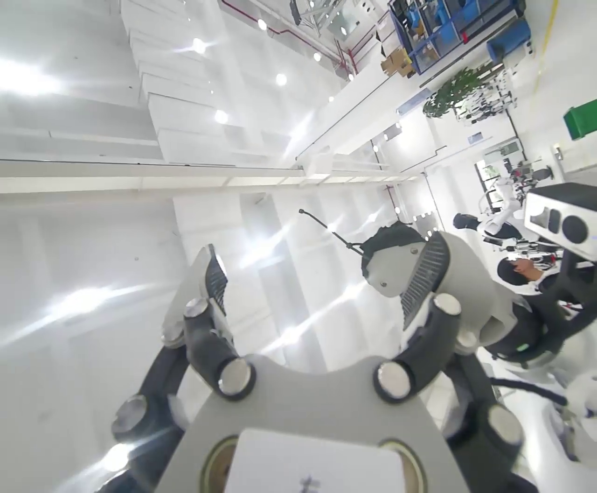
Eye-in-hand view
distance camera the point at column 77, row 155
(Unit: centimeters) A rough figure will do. Estimated at 315 centimeters.
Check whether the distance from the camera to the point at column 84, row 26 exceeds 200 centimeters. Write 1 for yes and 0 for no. 1
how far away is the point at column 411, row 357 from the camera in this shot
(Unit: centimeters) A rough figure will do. It's about 6 centimeters away.
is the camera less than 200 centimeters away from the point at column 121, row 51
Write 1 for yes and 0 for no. 0
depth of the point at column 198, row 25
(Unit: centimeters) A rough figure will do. Around 452 centimeters.
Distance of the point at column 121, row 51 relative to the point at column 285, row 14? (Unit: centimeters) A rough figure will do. 403 centimeters or so.
